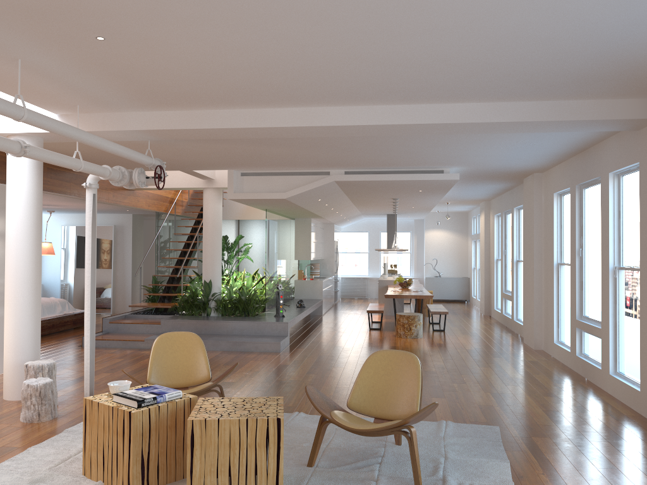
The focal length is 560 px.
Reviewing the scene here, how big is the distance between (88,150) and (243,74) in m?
3.54

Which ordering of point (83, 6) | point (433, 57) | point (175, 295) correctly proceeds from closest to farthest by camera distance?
point (83, 6) → point (433, 57) → point (175, 295)

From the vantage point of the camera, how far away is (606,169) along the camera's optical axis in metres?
6.00

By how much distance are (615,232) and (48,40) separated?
549 centimetres

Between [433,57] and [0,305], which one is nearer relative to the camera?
[433,57]

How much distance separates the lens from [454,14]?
3.11m

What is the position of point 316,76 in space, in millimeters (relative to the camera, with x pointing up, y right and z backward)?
(1248, -50, -4217)

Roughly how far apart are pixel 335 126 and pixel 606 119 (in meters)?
2.34

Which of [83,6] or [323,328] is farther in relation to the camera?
[323,328]

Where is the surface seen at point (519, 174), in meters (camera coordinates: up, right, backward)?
(1.06, 3.07, -8.77)

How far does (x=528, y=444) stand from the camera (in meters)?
4.33

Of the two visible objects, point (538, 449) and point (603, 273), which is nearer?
point (538, 449)

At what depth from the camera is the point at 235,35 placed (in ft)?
11.2

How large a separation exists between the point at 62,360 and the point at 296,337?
12.2 feet

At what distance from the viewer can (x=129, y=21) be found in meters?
3.22

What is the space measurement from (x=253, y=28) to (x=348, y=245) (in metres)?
15.1

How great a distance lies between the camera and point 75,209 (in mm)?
11799

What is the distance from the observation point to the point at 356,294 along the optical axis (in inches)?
712

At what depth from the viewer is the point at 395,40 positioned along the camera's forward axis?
11.4ft

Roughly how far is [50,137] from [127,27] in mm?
2875

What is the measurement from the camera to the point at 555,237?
7.97 m

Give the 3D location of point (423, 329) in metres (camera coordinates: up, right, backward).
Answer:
(-1.67, 1.91, -10.69)

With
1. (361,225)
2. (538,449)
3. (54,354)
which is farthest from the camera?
(361,225)
